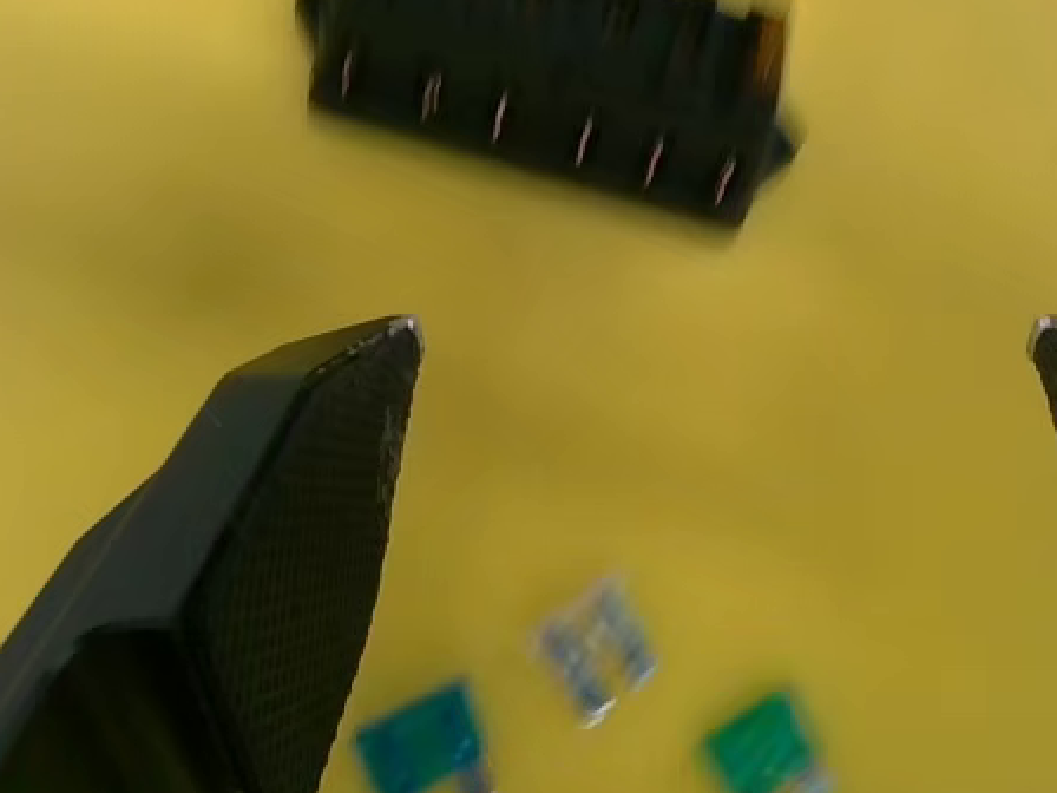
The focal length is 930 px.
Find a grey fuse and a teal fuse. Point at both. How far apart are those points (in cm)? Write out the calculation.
Grey fuse: at (595, 640), depth ≈ 15.2 cm
Teal fuse: at (421, 744), depth ≈ 13.9 cm
Difference across the image ≈ 2.8 cm
Depth difference = 15.2 − 13.9 = 1.3 cm
Total distance = √(difference across the image² + depth difference²) = √(2.8² + 1.3²) = 3.1 cm
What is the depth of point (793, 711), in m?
0.154
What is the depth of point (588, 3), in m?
0.190
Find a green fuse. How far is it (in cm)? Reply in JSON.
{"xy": [763, 749], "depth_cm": 15.0}
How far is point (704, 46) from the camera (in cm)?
19.4
